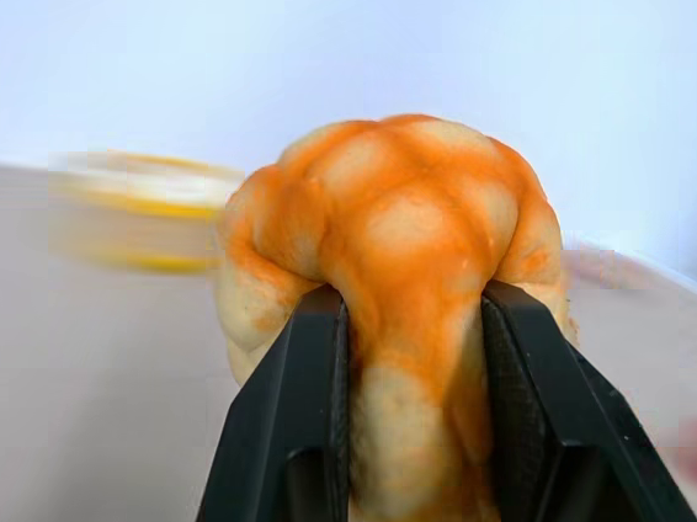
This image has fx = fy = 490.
From the spot at x=361, y=313, how far is the round orange-yellow checkered bun seen at x=394, y=294? Straight line: 0.7 cm.
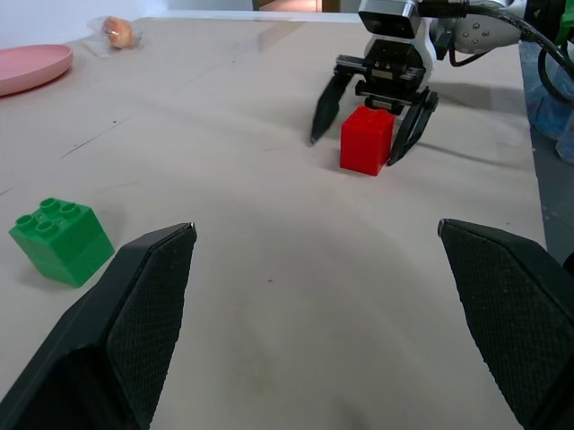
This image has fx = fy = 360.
From the red cube seen at x=366, y=140, how far is the spot at x=40, y=208? Straight line: 21.1 cm.
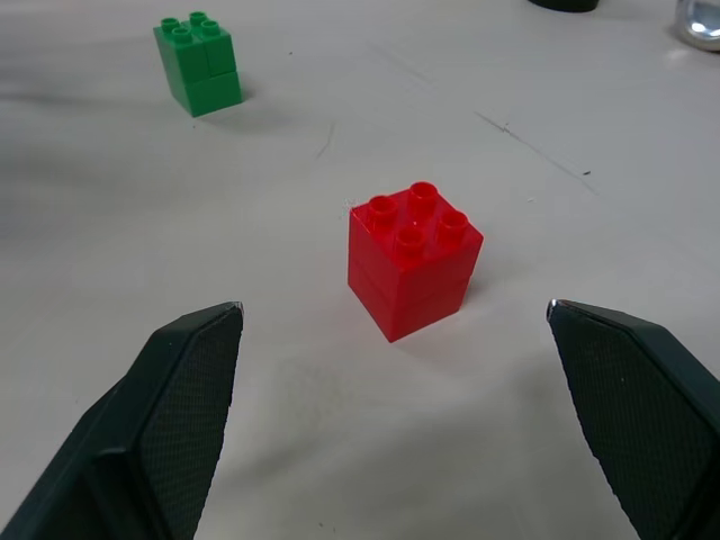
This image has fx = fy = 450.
From the spot at x=699, y=399, how far is the red cube seen at x=413, y=272? Straight line: 7.2 cm.
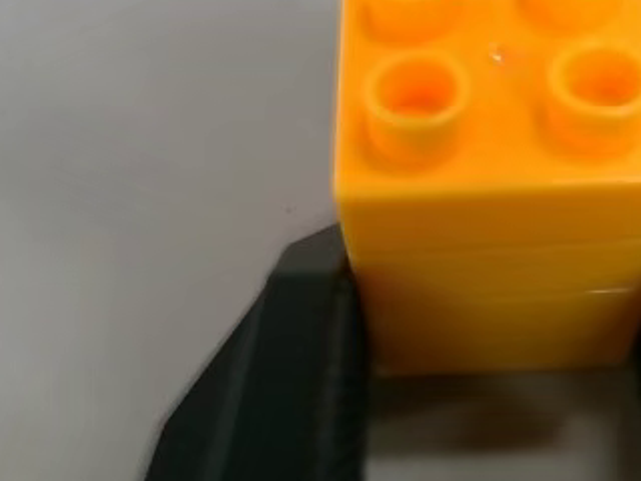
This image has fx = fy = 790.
From the orange-yellow cube seen at x=509, y=151, how far is the spot at x=395, y=415? Straight line: 3.1 cm.
